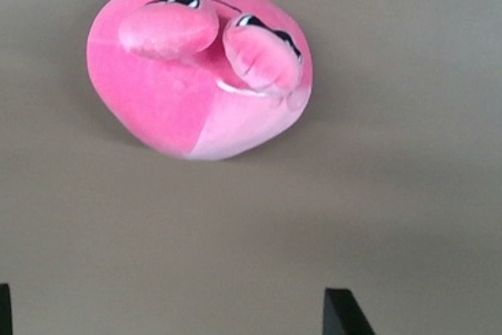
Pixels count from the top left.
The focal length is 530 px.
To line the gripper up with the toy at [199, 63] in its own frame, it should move 7 millimetres right and 66 millimetres up.
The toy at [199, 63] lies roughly 213 millimetres from the fingertips.
